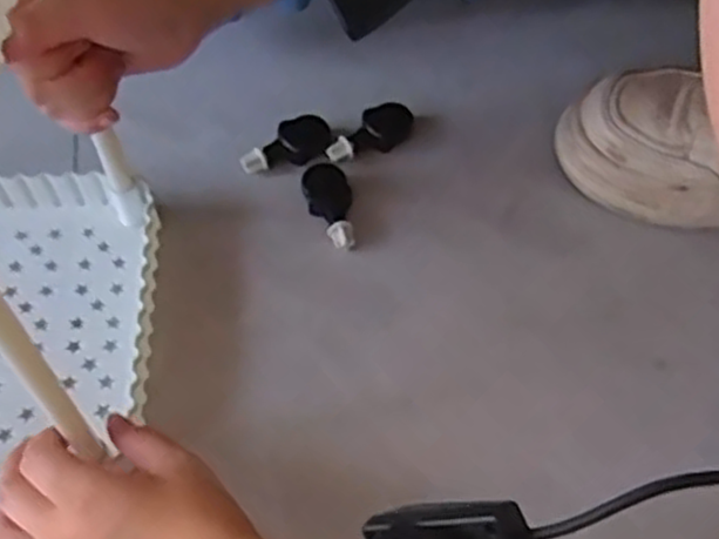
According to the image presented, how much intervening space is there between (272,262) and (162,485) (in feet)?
0.654

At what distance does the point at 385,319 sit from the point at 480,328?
0.192 feet

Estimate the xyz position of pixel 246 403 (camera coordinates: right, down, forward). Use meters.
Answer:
(-0.066, 0.079, 0.487)

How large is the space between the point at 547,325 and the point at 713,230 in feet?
0.429

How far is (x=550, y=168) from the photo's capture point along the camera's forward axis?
0.586 meters

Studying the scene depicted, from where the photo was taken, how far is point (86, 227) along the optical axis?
558mm

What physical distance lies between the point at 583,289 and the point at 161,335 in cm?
26.2

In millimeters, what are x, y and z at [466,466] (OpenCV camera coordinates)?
(61, 113, 470)

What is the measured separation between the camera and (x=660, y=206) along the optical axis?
21.21 inches

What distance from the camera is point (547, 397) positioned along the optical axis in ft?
1.613

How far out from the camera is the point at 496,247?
0.546m

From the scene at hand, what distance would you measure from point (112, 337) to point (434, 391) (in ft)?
0.642

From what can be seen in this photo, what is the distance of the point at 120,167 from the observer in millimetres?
515

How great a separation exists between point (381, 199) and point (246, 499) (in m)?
0.221

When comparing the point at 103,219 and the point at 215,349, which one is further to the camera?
the point at 103,219

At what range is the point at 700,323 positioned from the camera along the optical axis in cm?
51.2

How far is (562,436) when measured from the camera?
1.570 feet

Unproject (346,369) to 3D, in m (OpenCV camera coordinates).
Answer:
(-0.008, 0.061, 0.499)

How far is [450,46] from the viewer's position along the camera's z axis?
655mm
